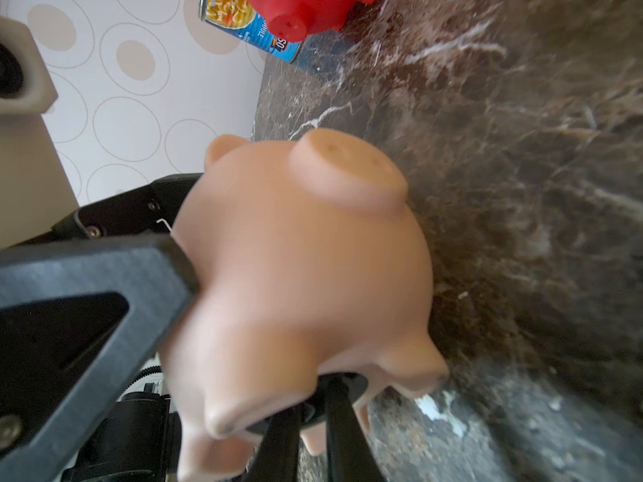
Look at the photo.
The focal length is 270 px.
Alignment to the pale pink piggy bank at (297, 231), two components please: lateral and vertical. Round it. 0.00 m left / 0.06 m up
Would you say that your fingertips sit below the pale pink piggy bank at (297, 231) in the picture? yes
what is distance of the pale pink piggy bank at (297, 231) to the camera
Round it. 0.07 m
